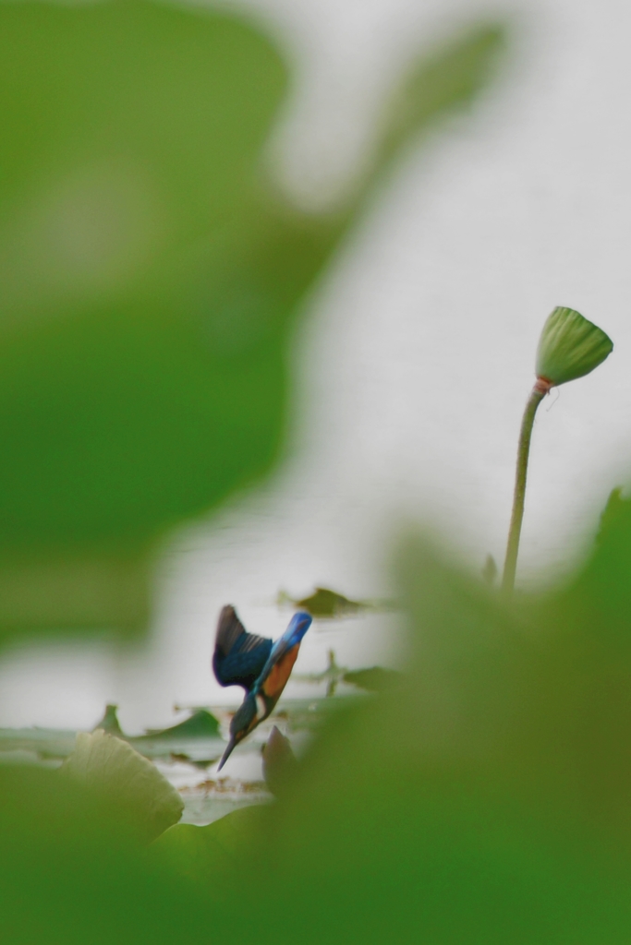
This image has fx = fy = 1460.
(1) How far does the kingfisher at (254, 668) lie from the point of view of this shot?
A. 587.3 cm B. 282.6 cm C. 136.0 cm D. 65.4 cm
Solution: C. 136.0 cm
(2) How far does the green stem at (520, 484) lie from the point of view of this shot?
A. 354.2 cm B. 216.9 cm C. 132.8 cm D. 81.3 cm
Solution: C. 132.8 cm
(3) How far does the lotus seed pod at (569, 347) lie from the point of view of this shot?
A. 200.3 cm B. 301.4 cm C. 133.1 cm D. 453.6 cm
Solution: C. 133.1 cm
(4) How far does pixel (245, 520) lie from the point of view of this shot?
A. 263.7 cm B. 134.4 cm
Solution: B. 134.4 cm
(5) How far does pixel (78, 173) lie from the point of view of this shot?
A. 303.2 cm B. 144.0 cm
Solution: B. 144.0 cm
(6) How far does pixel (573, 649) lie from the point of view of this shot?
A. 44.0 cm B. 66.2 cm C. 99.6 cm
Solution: C. 99.6 cm
